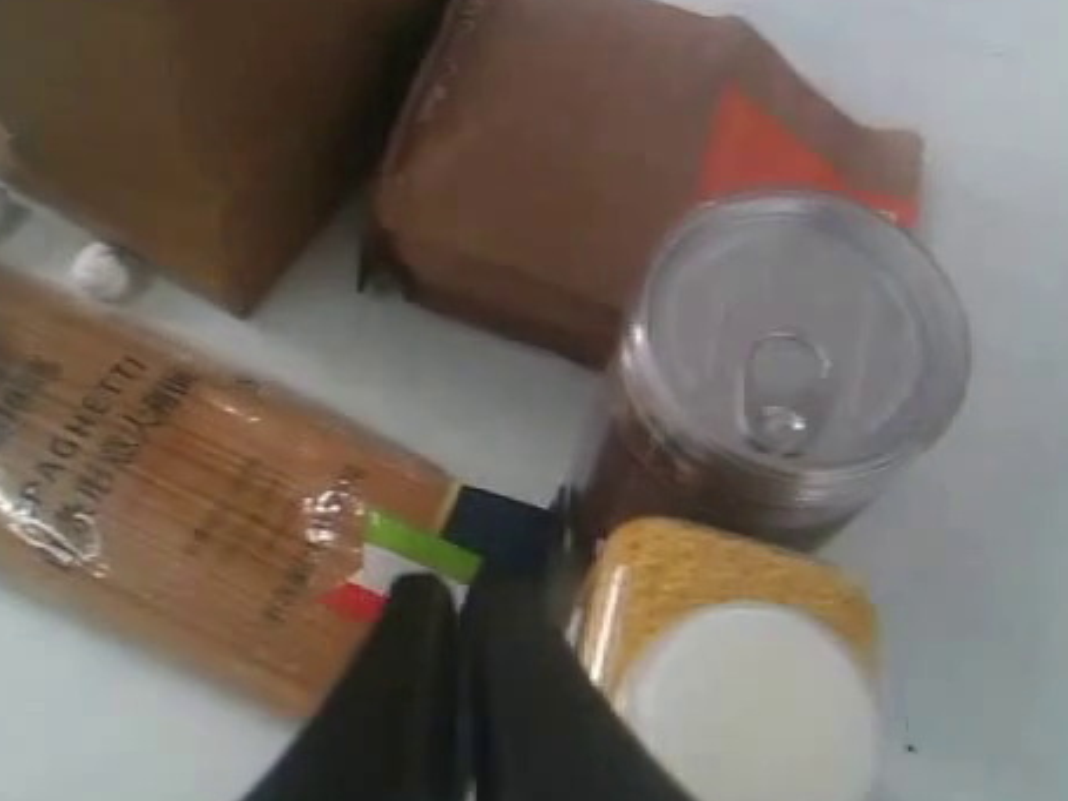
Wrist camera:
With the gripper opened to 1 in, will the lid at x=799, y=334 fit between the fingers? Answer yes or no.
no
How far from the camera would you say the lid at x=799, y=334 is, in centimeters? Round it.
25 cm
